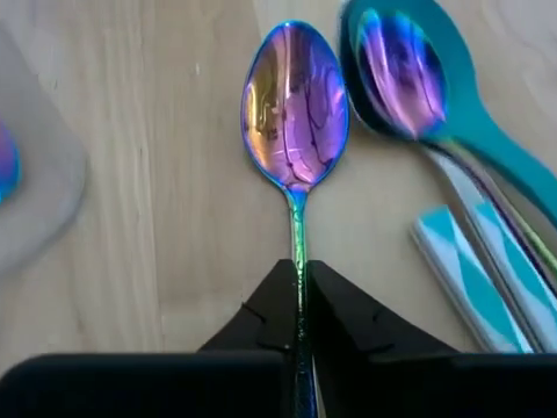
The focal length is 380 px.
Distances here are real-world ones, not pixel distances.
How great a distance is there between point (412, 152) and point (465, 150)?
14mm

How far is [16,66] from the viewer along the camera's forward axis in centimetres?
10.7

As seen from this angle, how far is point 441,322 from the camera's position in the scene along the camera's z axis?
9.3 centimetres

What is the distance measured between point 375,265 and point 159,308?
5.4 centimetres

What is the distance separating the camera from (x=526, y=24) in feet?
0.408

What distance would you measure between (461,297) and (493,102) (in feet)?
0.199

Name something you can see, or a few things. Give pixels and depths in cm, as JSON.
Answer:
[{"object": "iridescent spoon", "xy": [294, 105], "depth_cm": 9.9}]

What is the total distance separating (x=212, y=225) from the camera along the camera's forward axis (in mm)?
93

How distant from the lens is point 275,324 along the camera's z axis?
67mm

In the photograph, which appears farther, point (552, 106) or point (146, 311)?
point (552, 106)

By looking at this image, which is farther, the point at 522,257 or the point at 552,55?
the point at 552,55

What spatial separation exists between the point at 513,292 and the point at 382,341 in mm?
49

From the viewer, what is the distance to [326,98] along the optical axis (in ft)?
0.330

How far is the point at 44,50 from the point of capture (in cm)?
11.0

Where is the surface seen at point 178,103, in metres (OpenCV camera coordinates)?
(-0.029, -0.030, 0.107)

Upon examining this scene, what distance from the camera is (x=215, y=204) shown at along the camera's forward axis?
9.5 centimetres

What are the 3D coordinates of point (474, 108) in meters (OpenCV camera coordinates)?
(0.055, -0.028, 0.108)

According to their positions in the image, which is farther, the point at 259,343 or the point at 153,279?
the point at 153,279
